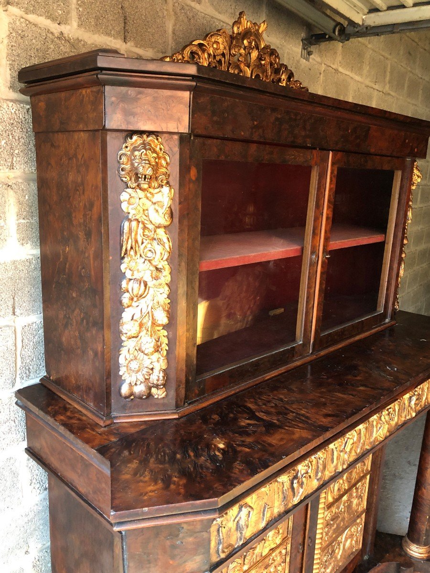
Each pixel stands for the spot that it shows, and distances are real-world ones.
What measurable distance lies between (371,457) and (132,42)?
144cm

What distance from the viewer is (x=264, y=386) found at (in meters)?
1.19

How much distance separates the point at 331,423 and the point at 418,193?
85.5 inches

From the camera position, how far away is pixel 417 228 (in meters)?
2.90

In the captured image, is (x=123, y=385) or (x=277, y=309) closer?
(x=123, y=385)

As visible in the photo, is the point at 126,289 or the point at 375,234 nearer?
the point at 126,289

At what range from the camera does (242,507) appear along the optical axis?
35.1 inches

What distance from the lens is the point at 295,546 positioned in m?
1.29

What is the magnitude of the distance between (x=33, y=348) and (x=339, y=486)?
973 millimetres

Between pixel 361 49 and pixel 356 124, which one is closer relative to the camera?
pixel 356 124

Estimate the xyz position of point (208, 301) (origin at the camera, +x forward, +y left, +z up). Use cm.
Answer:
(107, 2, -3)

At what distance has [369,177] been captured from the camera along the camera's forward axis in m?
1.46

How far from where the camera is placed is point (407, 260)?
2844mm

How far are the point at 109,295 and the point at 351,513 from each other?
116cm

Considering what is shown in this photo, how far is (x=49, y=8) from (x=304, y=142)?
62 centimetres

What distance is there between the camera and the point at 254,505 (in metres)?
0.92

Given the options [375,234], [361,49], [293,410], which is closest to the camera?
[293,410]

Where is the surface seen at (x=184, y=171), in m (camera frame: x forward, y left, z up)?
(0.91, 0.06, 0.21)

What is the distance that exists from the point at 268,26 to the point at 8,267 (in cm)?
118

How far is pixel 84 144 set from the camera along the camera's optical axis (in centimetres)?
90

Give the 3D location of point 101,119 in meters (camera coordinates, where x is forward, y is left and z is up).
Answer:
(0.84, 0.19, 0.29)

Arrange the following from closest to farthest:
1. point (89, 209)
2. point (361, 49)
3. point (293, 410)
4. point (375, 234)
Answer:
1. point (89, 209)
2. point (293, 410)
3. point (375, 234)
4. point (361, 49)

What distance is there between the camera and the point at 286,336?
1.28m
